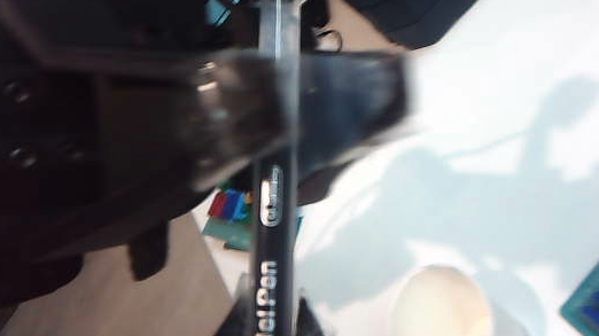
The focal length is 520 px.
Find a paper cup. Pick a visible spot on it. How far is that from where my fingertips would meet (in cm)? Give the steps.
Where the fingertips would meet: pixel (272, 306), depth ≈ 9.6 cm
Paper cup: pixel (450, 335), depth ≈ 36.4 cm
Forward = object depth − fingertip depth = 36.4 − 9.6 = 26.8 cm
Right of the fingertips ≈ 9.9 cm
Down from the fingertips ≈ 12.4 cm
Total distance = √(forward² + right² + down²) = √(26.8² + 9.9² + 12.4²) = 31.1 cm
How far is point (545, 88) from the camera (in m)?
0.460
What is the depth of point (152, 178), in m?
0.101
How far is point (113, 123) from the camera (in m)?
0.112
